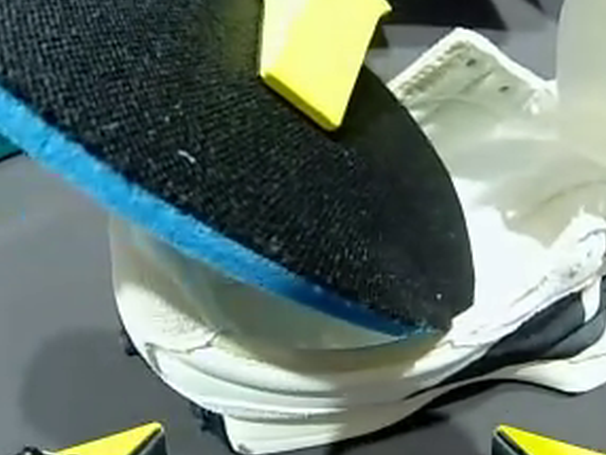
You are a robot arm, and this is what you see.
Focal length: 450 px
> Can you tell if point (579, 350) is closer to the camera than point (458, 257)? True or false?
false
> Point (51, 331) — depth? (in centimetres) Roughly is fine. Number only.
22
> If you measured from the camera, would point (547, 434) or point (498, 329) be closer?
point (498, 329)
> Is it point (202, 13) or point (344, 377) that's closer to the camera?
point (202, 13)
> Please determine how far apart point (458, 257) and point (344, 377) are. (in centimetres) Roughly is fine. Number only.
4
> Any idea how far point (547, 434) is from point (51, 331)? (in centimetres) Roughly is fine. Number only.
26
